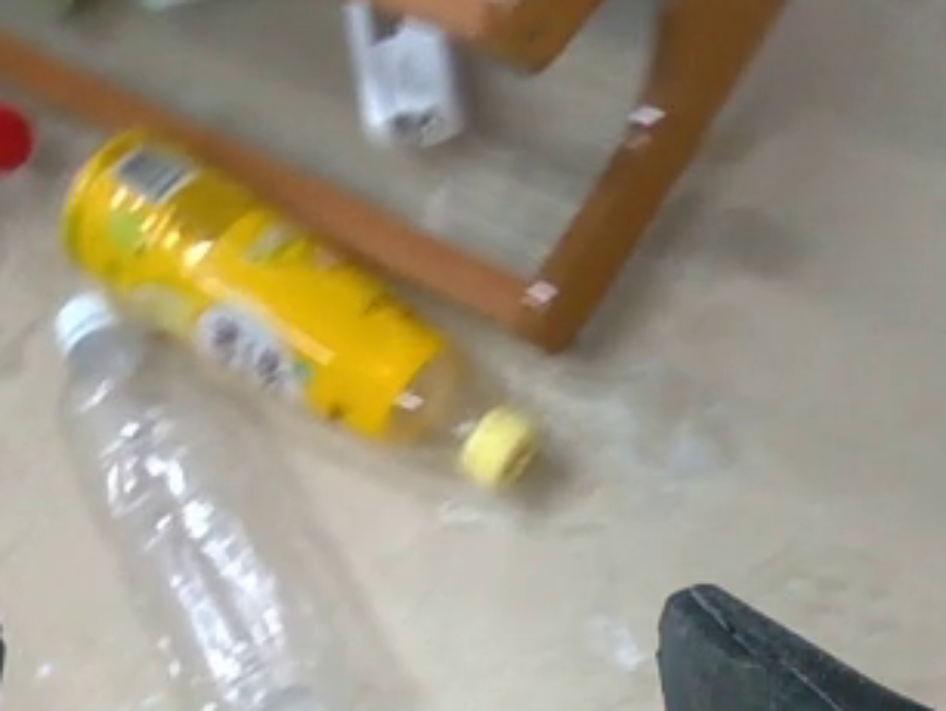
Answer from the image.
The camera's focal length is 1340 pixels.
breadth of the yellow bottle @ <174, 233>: 58 mm.
